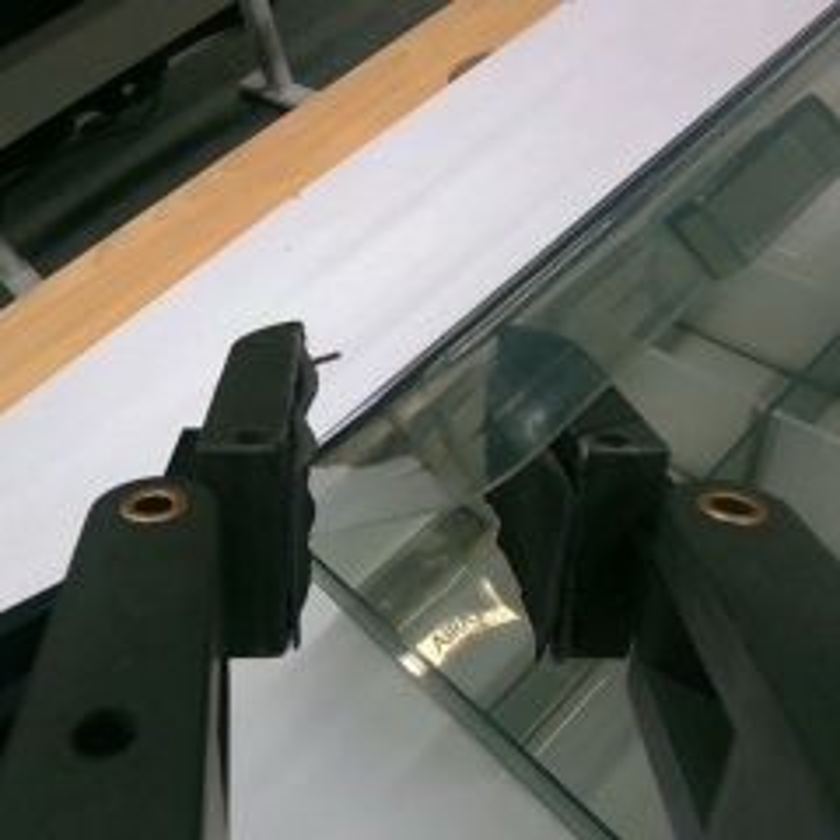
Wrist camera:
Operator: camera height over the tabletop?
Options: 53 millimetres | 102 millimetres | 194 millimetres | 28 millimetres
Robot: 194 millimetres
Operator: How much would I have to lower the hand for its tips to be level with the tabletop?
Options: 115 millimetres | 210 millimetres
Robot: 115 millimetres
